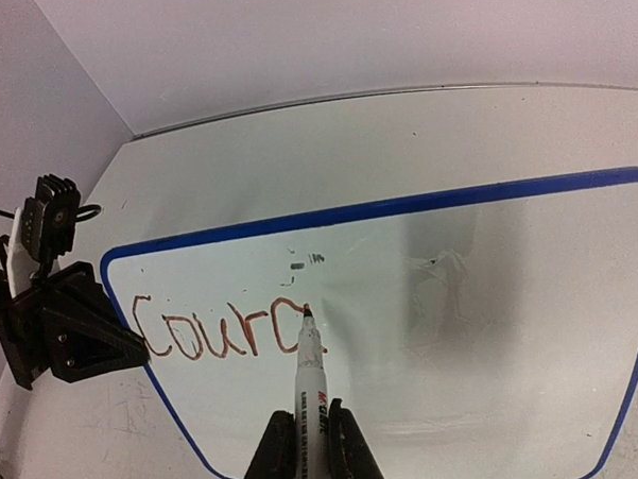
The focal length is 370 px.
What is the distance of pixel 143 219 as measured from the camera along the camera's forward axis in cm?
54.5

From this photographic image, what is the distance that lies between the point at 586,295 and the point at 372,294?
3.83 inches

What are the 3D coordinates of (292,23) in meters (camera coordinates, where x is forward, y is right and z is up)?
(0.502, -0.039, 0.335)

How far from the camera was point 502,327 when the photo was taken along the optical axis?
145mm

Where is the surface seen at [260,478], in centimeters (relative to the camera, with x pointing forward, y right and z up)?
(6.1, -1.1, -4.7)

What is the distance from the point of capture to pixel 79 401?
1.221 ft

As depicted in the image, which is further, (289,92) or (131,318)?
(289,92)

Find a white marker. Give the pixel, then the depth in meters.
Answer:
[311, 395], 0.096 meters

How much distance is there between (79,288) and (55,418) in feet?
1.03

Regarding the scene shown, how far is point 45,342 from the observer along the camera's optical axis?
0.658 feet

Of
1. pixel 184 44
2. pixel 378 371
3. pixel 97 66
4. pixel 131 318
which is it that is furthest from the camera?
pixel 97 66

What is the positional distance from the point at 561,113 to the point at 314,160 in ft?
1.14

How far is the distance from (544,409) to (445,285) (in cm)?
10.0

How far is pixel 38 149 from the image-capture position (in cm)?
56.9

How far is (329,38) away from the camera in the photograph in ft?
1.68

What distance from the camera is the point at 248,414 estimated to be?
0.676ft

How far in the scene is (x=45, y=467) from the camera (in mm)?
325

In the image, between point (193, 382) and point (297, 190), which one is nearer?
point (193, 382)

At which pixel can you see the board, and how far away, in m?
[487,305], 0.143 m
